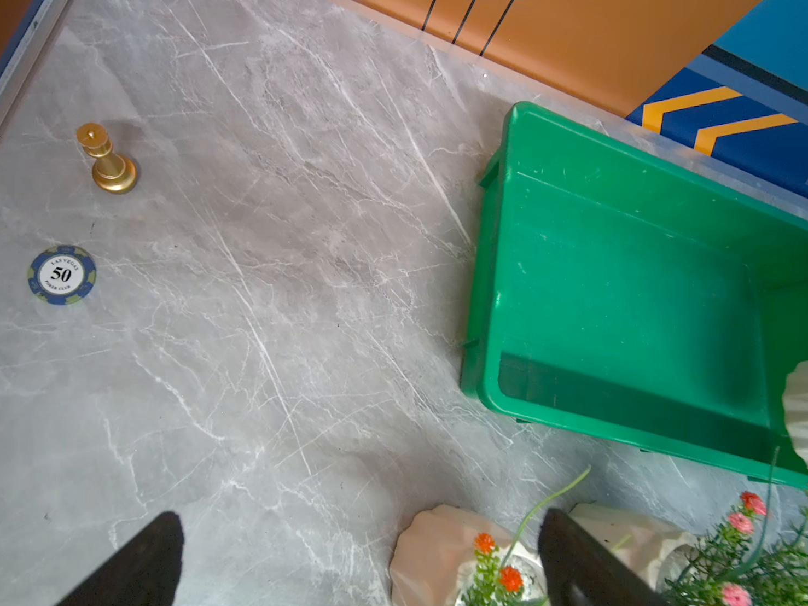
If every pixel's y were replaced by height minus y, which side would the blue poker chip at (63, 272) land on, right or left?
left
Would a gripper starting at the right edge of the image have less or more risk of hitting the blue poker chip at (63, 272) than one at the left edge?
less
